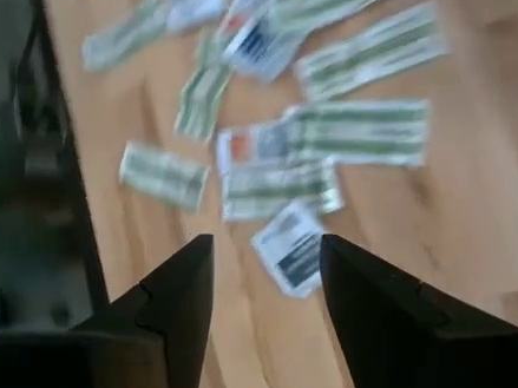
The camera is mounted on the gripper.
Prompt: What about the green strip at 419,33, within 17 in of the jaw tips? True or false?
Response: true

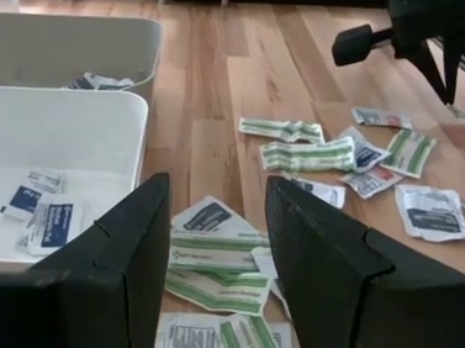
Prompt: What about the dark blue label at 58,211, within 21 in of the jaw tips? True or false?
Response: true

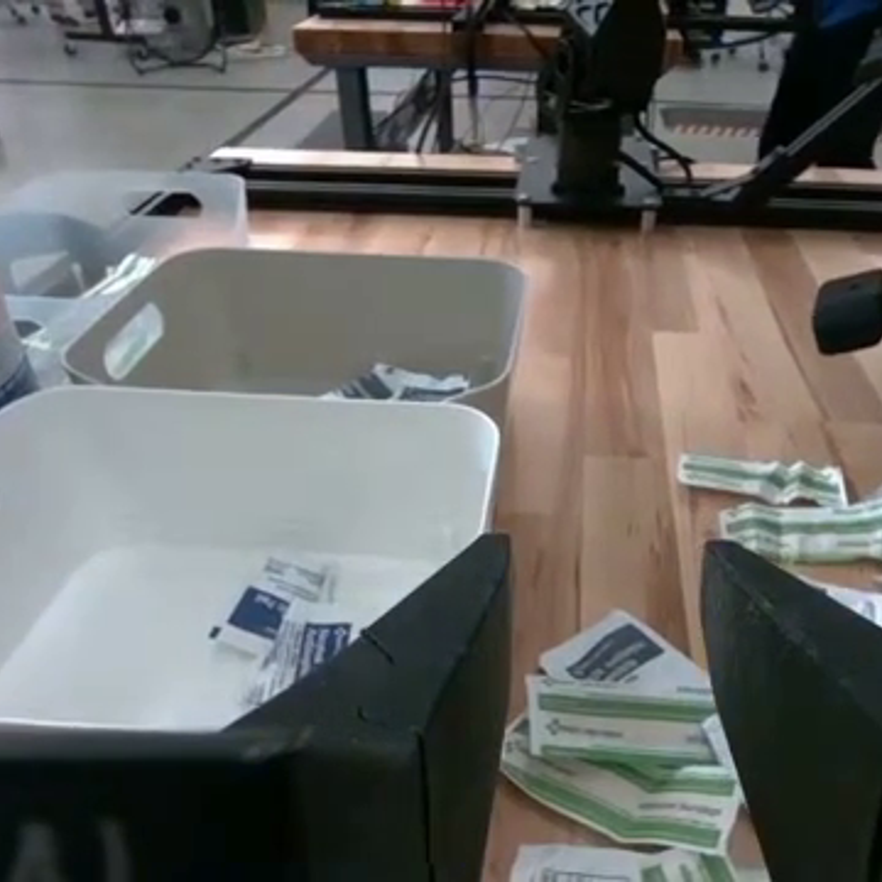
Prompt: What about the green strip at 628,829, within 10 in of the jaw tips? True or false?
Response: true

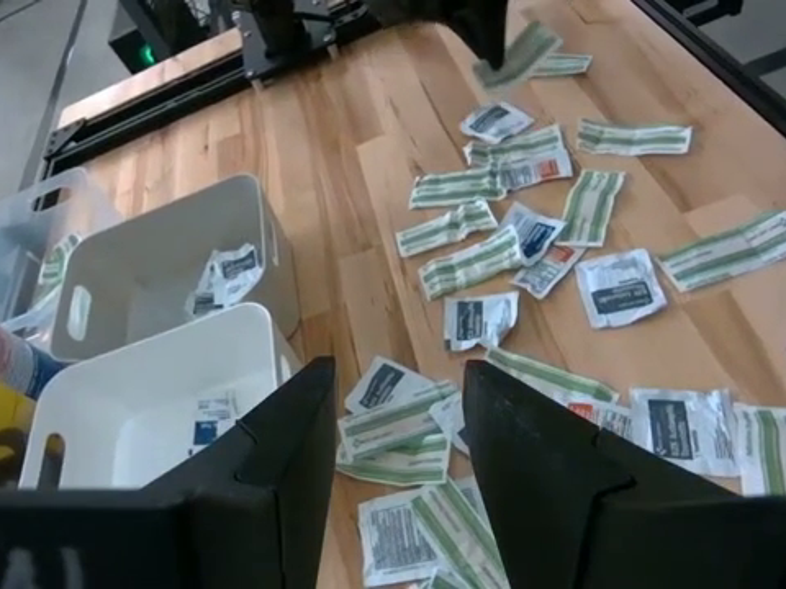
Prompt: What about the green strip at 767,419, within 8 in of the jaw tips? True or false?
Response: false

